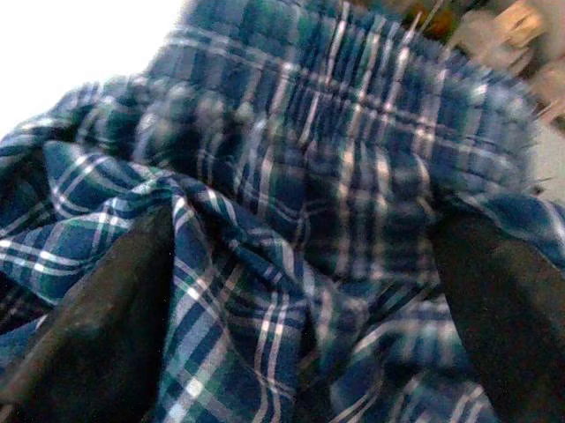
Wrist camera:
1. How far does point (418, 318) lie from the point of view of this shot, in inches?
3.8 inches.
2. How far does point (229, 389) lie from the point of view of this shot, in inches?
2.6 inches.
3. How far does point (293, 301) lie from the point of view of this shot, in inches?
3.4 inches.
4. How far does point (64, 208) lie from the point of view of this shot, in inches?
3.7 inches.
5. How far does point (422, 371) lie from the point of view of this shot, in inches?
3.6 inches.
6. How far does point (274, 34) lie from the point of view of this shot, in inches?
4.0 inches.
